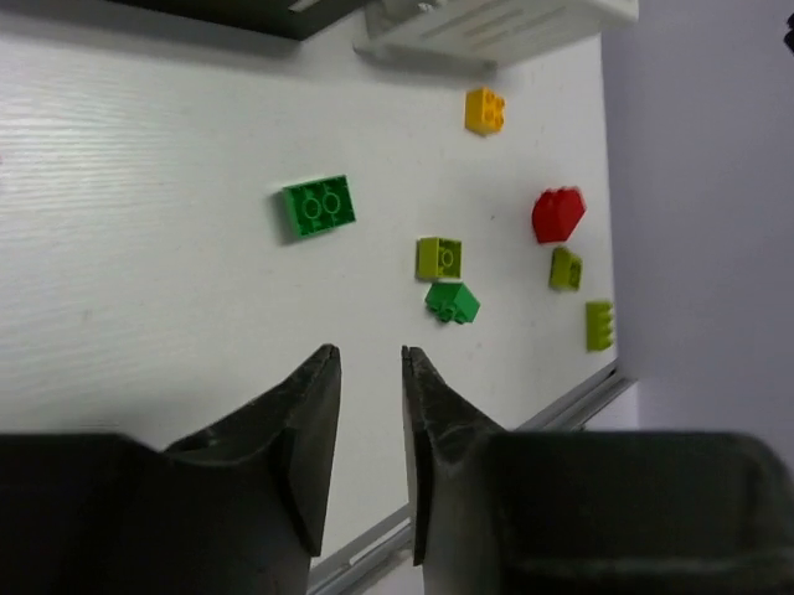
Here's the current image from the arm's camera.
Which side of the red arched lego near (558, 211), left or right from the camera's view, is nearer to the green lego near (318, 205) for a hand to reach in? left
Moving straight from the camera at a steady speed, which of the red arched lego near (558, 211) or the green lego near (318, 205) would be reached later? the red arched lego
Seen from the camera, does reaching the green lego near (318, 205) from its right put the hand between the yellow square brick near (484, 104) and the green lego near (318, 205)? yes
If you index the photo as a matrix with rows counted from the top, does the red arched lego near (558, 211) sit in an earlier row than the yellow square brick near (484, 104)? no
When painting this scene from back to front, would the red arched lego near (558, 211) be painted after the green lego near (318, 205)? no
